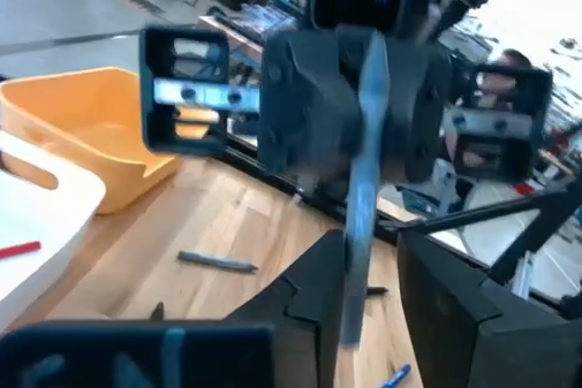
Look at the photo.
To tow the blue-grey stick at (216,260) over to the red stick at (5,251), which way should the robot drag it, right or left? Left
Scanning this image left to right, as in English, would you reach the white bin at (40,204) before or after the centre? Before
Suppose something hits the red stick at (5,251) on the side next to the blue-grey stick at (216,260). Does the red stick at (5,251) move right or left in the image? Left
